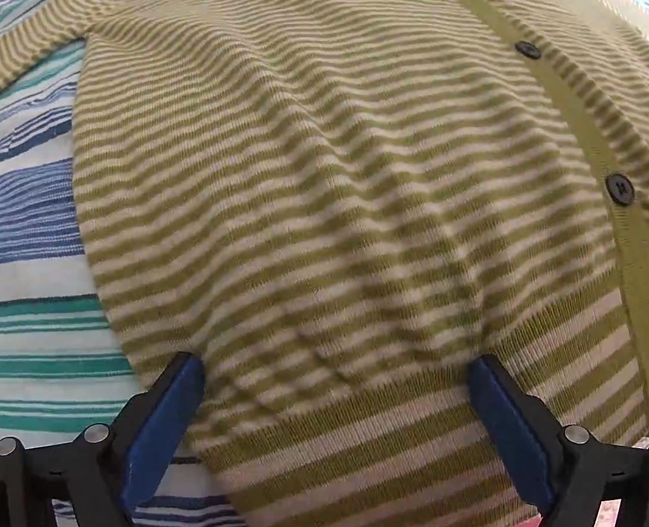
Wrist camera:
Input: What's the straight distance from the spot at (185, 136) over to the green-and-cream striped cardigan at (339, 165) (metres)? Roughly is fine.
Output: Approximately 0.05 m.
Input: Judging from the image, how far is the spot at (523, 93) from the spot at (611, 275) (metres)? Roughly is fine.
Output: Around 0.08 m, point to point.
Input: I want to know how far the spot at (169, 81) is from the spot at (396, 343). (in metres) Roughly is fine.
Output: Just about 0.13 m.
Input: Length of the straight line joining the spot at (598, 335) and the spot at (114, 285) (metres)? Roughly is fine.
Output: Roughly 0.15 m in a straight line.
Input: Along the viewing direction, how far away is the green-and-cream striped cardigan at (339, 165) (metres)? Roughly is fine.
Output: It's 0.10 m away.
Input: is the camera less than 0.04 m away from the spot at (611, 275)
Return a boolean.
Output: False
